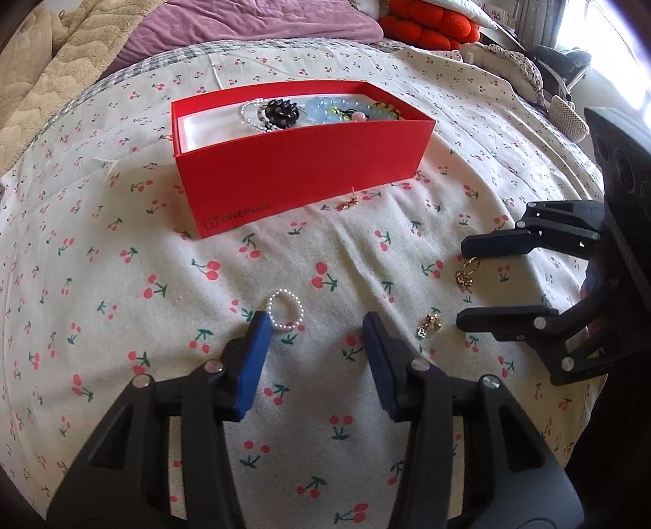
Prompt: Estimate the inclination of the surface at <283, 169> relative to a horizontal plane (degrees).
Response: 85

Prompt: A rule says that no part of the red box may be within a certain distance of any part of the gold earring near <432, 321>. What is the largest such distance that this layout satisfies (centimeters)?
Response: 9.4

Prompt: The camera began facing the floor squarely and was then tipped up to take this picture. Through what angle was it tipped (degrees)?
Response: 33

